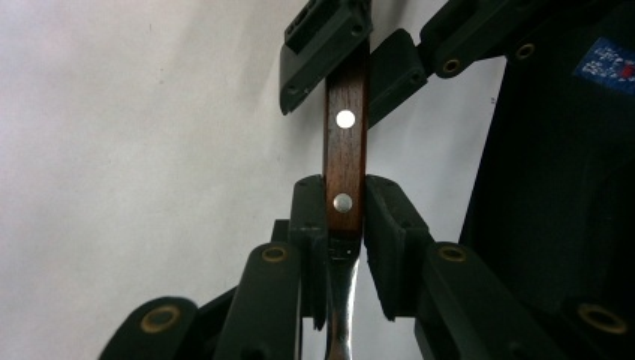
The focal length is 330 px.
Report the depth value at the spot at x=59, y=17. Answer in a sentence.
It's roughly 0.127 m from the lens.
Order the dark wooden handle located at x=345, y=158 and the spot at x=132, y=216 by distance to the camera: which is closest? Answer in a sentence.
It looks like the dark wooden handle located at x=345, y=158 is nearer.
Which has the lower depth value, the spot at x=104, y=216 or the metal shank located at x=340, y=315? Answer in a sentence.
The metal shank located at x=340, y=315 is nearer.
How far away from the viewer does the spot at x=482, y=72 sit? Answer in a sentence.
I'd say 0.158 m.
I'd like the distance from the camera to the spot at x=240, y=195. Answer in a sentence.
The depth is 0.132 m.
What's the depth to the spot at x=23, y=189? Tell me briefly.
0.119 m.
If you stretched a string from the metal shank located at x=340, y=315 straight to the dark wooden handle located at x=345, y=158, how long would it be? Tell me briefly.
Just about 0.044 m.
